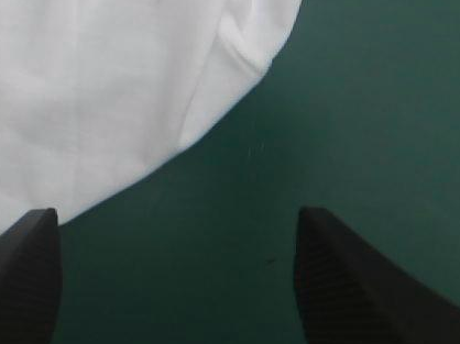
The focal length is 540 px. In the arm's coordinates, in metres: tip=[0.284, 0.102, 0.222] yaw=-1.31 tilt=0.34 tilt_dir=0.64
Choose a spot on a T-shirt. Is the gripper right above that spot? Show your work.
T-shirt: at (37, 30)
Spot straight below the gripper: (207, 158)
Gap right in the picture ≈ -0.083 m
Gap up in the picture ≈ 0.061 m
Picture right, in the arm's axes = (cos(yaw), sin(yaw)) = (cos(-1.31), sin(-1.31)) = (0.258, -0.966)
Picture up, in the arm's axes = (-sin(yaw), cos(yaw)) = (0.966, 0.258)
Move = gap right × picture right + gap up × picture up = -0.083 × (0.258, -0.966) + 0.061 × (0.966, 0.258) = (0.038, 0.096) m
Target = tip + move = (0.284, 0.102) + (0.038, 0.096) = (0.322, 0.198) m
Distance to move = √(0.038² + 0.096²) = 0.103 m
Lined up (within 0.02 m)? 0.103 ≥ 0.02, so no
